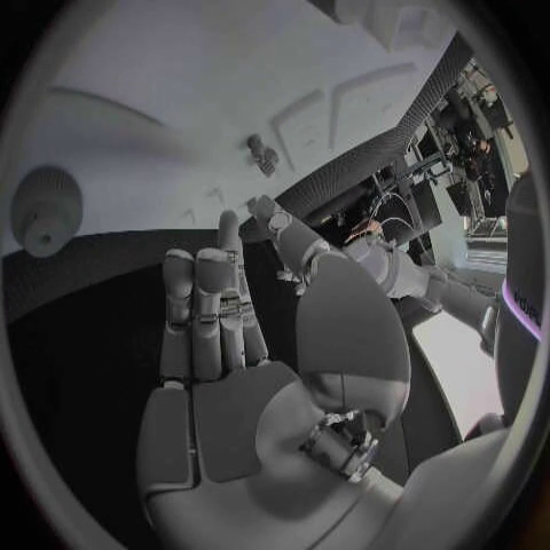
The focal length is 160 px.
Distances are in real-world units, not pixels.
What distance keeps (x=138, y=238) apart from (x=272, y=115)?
7.32 inches

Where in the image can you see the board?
(173, 80)

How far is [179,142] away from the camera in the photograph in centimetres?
8.3

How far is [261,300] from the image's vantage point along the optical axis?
118.3 cm

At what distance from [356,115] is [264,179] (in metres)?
0.141

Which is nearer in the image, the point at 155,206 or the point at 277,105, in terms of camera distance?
the point at 277,105

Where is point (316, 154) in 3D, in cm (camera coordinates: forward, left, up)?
(19.2, -6.7, 14.1)

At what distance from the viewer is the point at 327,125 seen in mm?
134

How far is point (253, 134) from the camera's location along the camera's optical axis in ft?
0.381

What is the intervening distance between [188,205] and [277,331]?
1.160m

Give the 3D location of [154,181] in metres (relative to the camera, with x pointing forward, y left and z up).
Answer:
(0.096, 0.096, 0.062)

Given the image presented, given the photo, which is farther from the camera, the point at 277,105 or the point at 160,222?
the point at 160,222

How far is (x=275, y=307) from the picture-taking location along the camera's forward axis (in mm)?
1301

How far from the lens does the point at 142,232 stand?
0.143 m

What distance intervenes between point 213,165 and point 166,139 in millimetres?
56

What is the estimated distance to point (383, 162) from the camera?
38.5cm

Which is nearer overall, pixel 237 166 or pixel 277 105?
pixel 277 105

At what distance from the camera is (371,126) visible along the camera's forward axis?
0.163 meters
